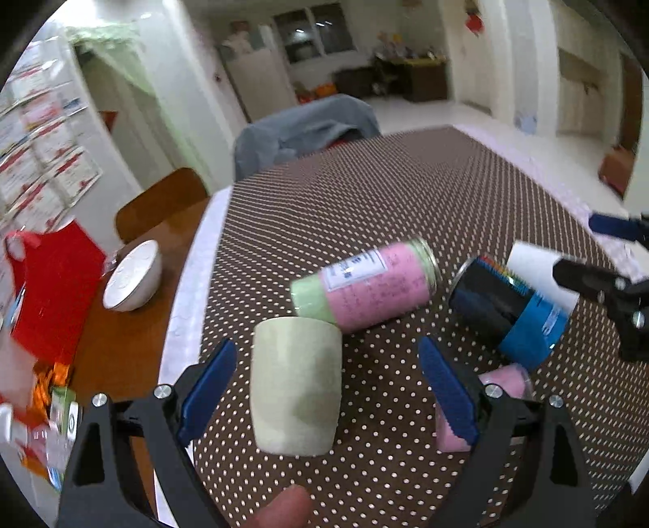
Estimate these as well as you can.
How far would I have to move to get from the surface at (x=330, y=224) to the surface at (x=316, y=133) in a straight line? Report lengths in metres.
0.53 m
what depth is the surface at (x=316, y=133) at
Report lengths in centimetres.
73 cm
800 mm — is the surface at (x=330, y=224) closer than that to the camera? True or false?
True
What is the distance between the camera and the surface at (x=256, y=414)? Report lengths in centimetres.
16 cm
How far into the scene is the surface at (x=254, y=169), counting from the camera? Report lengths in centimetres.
76 cm
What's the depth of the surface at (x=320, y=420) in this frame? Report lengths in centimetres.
16 cm
